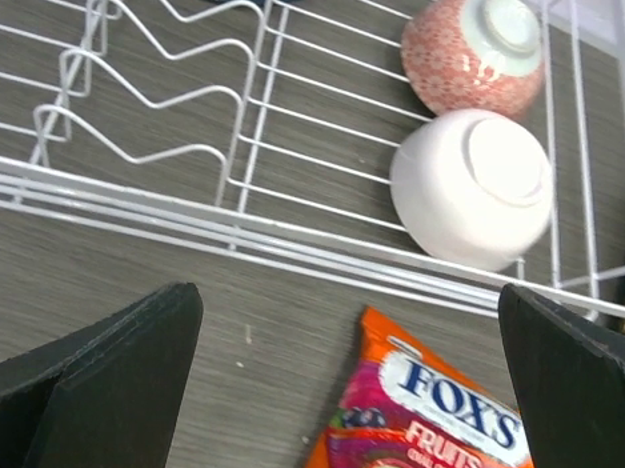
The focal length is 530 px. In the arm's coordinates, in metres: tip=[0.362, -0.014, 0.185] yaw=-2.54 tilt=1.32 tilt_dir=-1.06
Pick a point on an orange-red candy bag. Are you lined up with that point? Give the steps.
Orange-red candy bag: pixel (419, 466)
Where the gripper would land, going straight down: (249, 381)
Offset right in the image ≈ 0.084 m
Offset up in the image ≈ -0.044 m
Image right, in the arm's axes = (cos(yaw), sin(yaw)) = (cos(-2.54), sin(-2.54)) = (-0.824, -0.566)
Image up, in the arm's axes = (-sin(yaw), cos(yaw)) = (0.566, -0.824)
Move = offset right × image right + offset up × image up = 0.084 × (-0.824, -0.566) + (-0.044) × (0.566, -0.824) = (-0.094, -0.011) m
Target = tip + move = (0.362, -0.014) + (-0.094, -0.011) = (0.268, -0.025) m
Length of the move = √((-0.094)² + (-0.011)²) = 0.095 m
Lined up (within 0.02 m)? 0.095 ≥ 0.02, so no
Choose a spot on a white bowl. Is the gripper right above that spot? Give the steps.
White bowl: pixel (472, 179)
Where the gripper would land, going straight down: (249, 381)
Offset right in the image ≈ 0.105 m
Offset up in the image ≈ 0.106 m
Image right, in the arm's axes = (cos(yaw), sin(yaw)) = (cos(-2.54), sin(-2.54)) = (-0.824, -0.566)
Image up, in the arm's axes = (-sin(yaw), cos(yaw)) = (0.566, -0.824)
Move = offset right × image right + offset up × image up = 0.105 × (-0.824, -0.566) + 0.106 × (0.566, -0.824) = (-0.027, -0.147) m
Target = tip + move = (0.362, -0.014) + (-0.027, -0.147) = (0.335, -0.161) m
Length of the move = √((-0.027)² + (-0.147)²) = 0.149 m
Lined up (within 0.02 m)? 0.149 ≥ 0.02, so no
